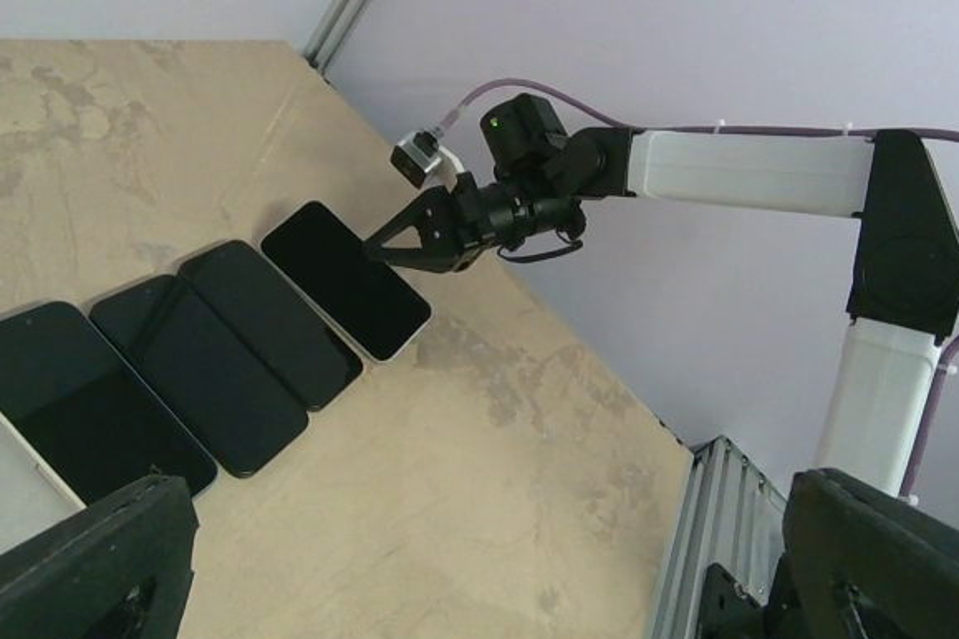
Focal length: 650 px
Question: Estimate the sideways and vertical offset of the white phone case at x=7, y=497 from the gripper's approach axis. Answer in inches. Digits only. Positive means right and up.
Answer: (-9.1, -6.2)

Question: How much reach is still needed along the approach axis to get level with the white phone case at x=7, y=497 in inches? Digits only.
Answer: 6.4

